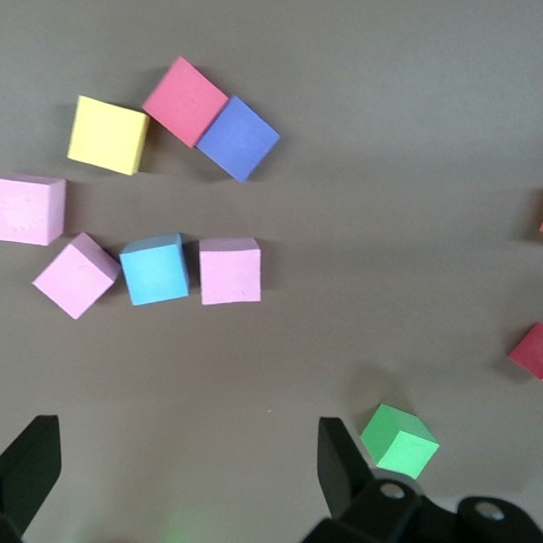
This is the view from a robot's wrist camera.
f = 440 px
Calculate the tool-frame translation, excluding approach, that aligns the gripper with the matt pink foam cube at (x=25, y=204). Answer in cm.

18.2 cm to the left, 11.0 cm up

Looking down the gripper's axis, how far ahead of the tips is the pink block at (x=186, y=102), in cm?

27.2 cm

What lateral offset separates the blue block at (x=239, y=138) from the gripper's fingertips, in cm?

3.2 cm to the right

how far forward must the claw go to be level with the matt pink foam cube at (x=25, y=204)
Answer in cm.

28.5 cm

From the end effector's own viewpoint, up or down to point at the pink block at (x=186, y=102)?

up

